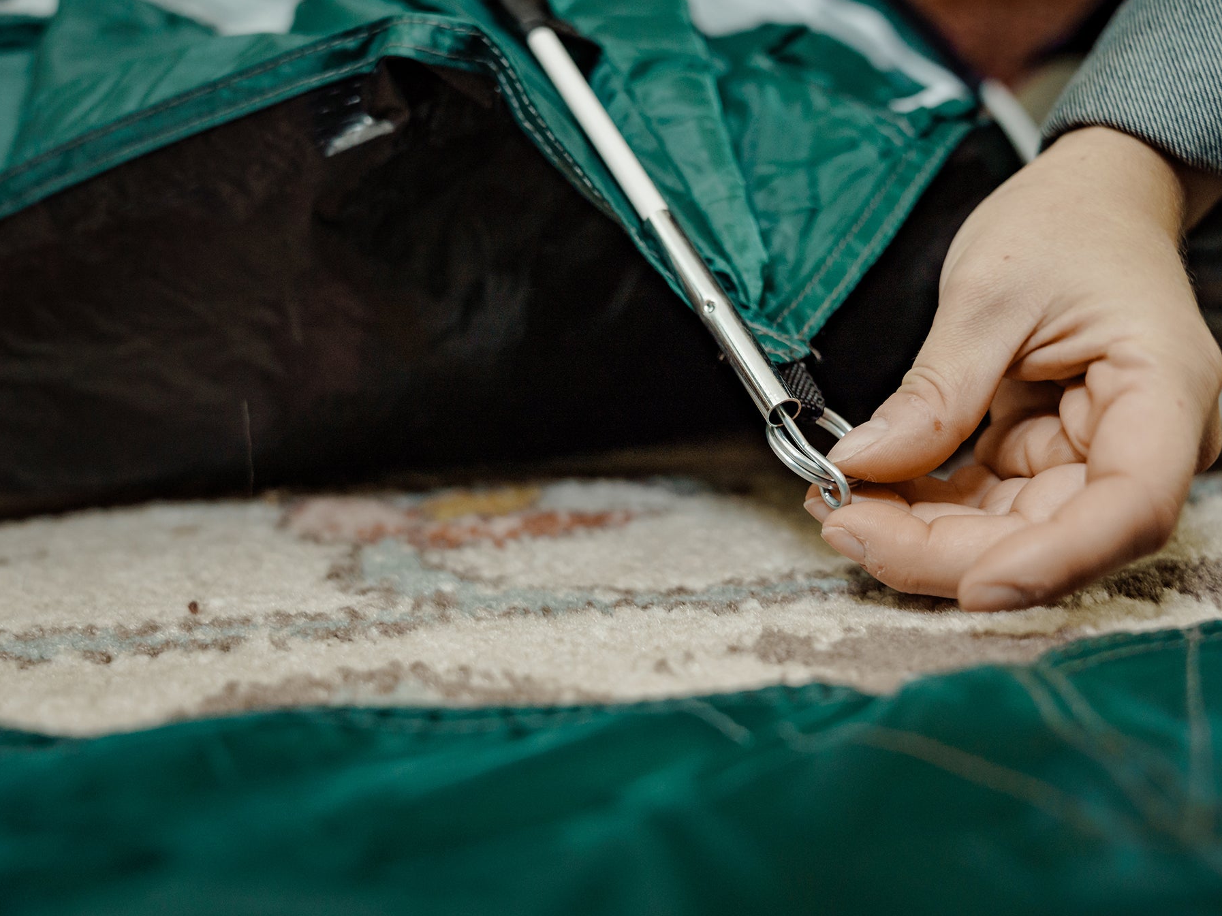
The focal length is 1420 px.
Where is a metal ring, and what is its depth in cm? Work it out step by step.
Location: (808, 462)
Edge pixels: (772, 423), (848, 502)
Span in the image = sqrt((848 - 772)**2 + (502 - 423)**2) = 110 px
Real span ~ 3.0 cm
Depth = focal length * real span / span in the image = 1420 * 3.0 / 110 = 38.7 cm
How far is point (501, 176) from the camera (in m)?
0.446
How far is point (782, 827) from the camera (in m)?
0.278
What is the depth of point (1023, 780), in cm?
28.4
